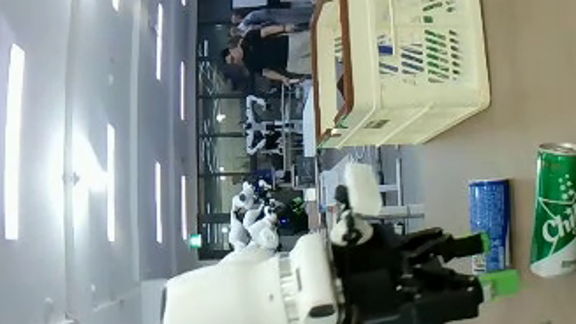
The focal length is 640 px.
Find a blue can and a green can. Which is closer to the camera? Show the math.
Blue can: pixel (490, 196), depth ≈ 81.2 cm
Green can: pixel (564, 162), depth ≈ 60.5 cm
Comparison: 60.5 < 81.2
Answer: green can
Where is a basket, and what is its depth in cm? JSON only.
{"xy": [400, 66], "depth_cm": 84.8}
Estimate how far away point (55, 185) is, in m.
3.450
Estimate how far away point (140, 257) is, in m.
4.713
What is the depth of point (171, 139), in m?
4.979
